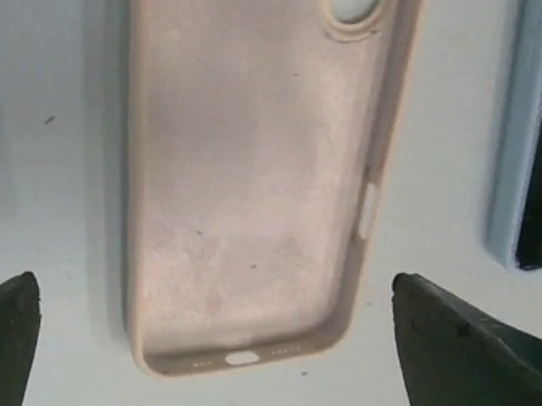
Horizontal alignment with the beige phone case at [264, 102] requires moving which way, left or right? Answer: right
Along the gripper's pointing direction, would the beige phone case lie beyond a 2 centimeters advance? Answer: yes
